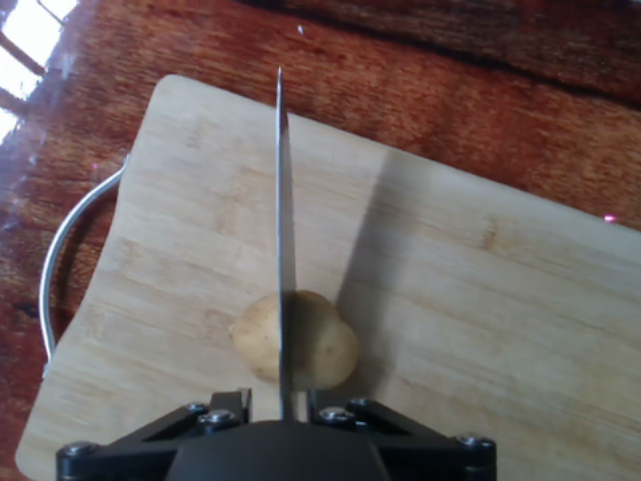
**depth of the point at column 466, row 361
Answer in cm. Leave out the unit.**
33.1

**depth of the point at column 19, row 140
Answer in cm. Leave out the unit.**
35.0

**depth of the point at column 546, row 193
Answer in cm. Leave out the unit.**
35.9

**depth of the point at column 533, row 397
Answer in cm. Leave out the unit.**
33.0

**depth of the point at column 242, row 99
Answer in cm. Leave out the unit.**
34.0

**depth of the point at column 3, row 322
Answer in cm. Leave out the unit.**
34.1

